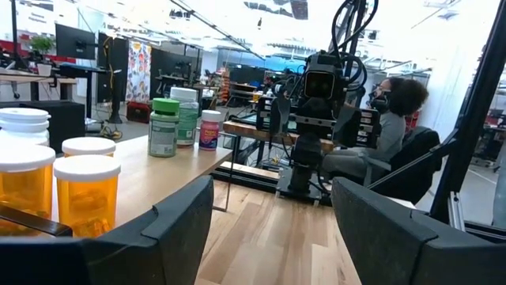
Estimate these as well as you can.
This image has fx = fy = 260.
[request] How far is the pink bottle from where the picture was taken (cm)?
[reply] 51.0 centimetres or so.
[request] What's the camera's distance to the white cap near <80, 169> (cm)?
[reply] 19.8 centimetres.
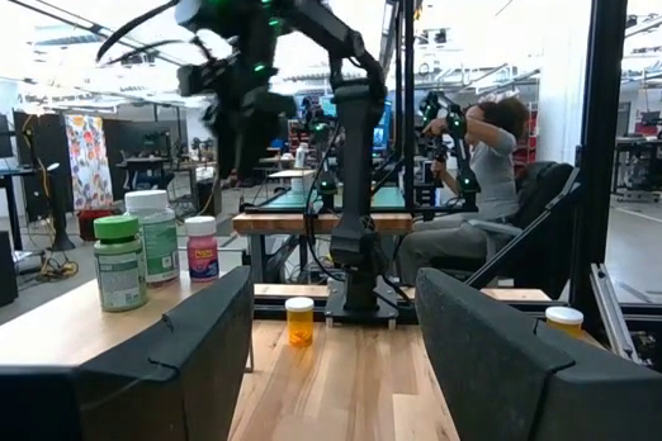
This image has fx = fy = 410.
[request] How far is the white cap near <199, 224> from where the picture was taken (cm)?
[reply] 52.0 centimetres or so.
